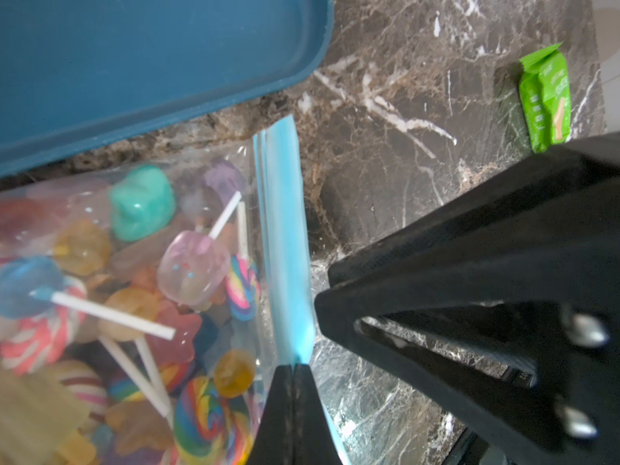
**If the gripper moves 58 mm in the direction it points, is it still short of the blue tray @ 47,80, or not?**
no

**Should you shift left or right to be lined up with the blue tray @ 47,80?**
left

